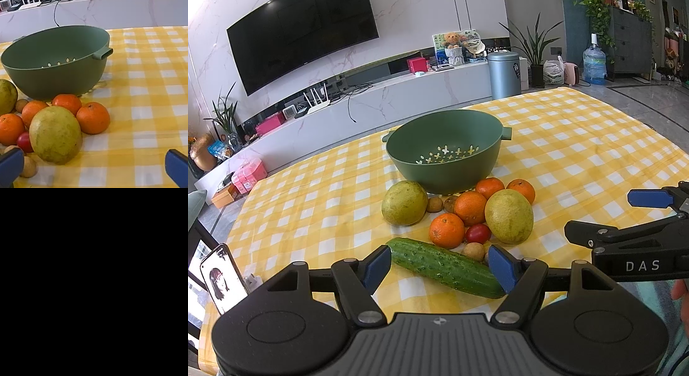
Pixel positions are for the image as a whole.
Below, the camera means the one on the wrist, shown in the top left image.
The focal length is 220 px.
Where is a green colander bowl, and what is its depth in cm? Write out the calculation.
Location: (55, 80)
Edges: (5, 71), (111, 54)
Apparent size = sqrt((111 - 5)^2 + (71 - 54)^2) = 107 px
Physical size ≈ 16.1 cm
Depth = focal length * physical size / apparent size = 220 * 16.1 / 107 = 33.1 cm
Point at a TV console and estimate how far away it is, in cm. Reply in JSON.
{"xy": [99, 7], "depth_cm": 166.1}
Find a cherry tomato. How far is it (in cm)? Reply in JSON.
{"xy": [25, 142], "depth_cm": 26.5}
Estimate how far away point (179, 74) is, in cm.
39.0
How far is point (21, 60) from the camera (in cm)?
41.3
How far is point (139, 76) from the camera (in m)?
0.399
